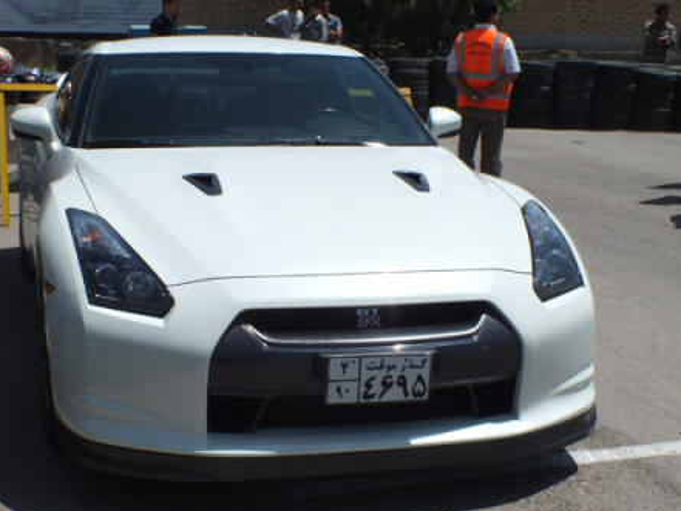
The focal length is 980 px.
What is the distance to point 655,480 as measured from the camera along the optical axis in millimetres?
3470

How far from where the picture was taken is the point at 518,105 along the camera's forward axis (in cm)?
1590

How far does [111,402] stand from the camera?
117 inches

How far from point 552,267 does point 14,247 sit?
4.67 metres

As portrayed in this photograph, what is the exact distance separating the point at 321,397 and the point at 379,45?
2519 cm

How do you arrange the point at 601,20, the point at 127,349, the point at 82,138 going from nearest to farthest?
the point at 127,349, the point at 82,138, the point at 601,20

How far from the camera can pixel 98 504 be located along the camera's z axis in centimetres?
316

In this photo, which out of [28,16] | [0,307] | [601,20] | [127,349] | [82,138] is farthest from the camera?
[601,20]

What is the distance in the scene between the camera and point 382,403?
2974mm

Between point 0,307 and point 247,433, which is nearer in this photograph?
point 247,433

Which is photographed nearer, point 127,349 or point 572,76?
point 127,349

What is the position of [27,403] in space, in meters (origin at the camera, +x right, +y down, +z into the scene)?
(-1.30, 0.62, 4.01)

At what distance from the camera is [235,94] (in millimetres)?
4501

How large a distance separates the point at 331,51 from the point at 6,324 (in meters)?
2.21

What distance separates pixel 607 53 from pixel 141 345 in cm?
3106

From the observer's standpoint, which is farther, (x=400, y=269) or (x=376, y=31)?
(x=376, y=31)

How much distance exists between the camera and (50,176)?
4.11 meters

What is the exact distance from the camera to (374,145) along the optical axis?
4372 mm

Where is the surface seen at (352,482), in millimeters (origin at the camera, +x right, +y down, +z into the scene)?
(42, 777, 3330)

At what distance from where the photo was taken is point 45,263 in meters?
3.27

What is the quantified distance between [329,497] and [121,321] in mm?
924

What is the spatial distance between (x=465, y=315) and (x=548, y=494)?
2.40 ft

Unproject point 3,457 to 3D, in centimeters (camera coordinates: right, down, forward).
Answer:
(-122, 73, 349)
